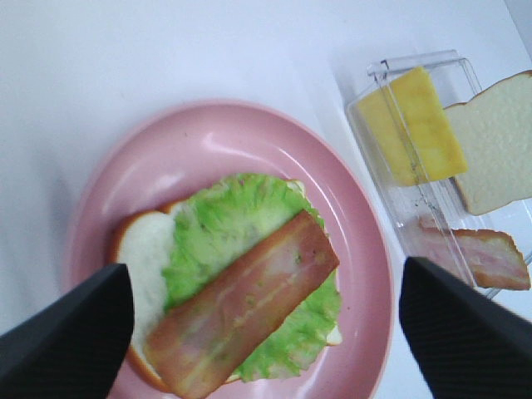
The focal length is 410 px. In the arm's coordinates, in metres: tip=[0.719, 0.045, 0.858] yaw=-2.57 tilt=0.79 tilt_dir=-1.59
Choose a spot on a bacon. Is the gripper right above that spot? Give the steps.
Bacon: pixel (204, 338)
Going straight down, the gripper lands at: (155, 290)
Error right in the image ≈ 0.025 m
Error up in the image ≈ -0.023 m
Image right, in the arm's axes = (cos(yaw), sin(yaw)) = (cos(-2.57), sin(-2.57)) = (-0.841, -0.541)
Image up, in the arm's axes = (-sin(yaw), cos(yaw)) = (0.541, -0.841)
Move = error right × image right + error up × image up = 0.025 × (-0.841, -0.541) + (-0.023) × (0.541, -0.841) = (-0.033, 0.006) m
Target = tip + move = (0.719, 0.045) + (-0.033, 0.006) = (0.686, 0.051) m
Distance to move = √((-0.033)² + 0.006²) = 0.034 m
Lined up (within 0.02 m)? 0.034 ≥ 0.02, so no
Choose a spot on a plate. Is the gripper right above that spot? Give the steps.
Plate: pixel (198, 143)
Going straight down, the gripper lands at: (155, 290)
Error right in the image ≈ 0.024 m
Error up in the image ≈ 0.091 m
Image right, in the arm's axes = (cos(yaw), sin(yaw)) = (cos(-2.57), sin(-2.57)) = (-0.841, -0.541)
Image up, in the arm's axes = (-sin(yaw), cos(yaw)) = (0.541, -0.841)
Move = error right × image right + error up × image up = 0.024 × (-0.841, -0.541) + 0.091 × (0.541, -0.841) = (0.029, -0.090) m
Target = tip + move = (0.719, 0.045) + (0.029, -0.090) = (0.748, -0.045) m
Distance to move = √(0.029² + (-0.090)²) = 0.095 m
Lined up (within 0.02 m)? 0.095 ≥ 0.02, so no
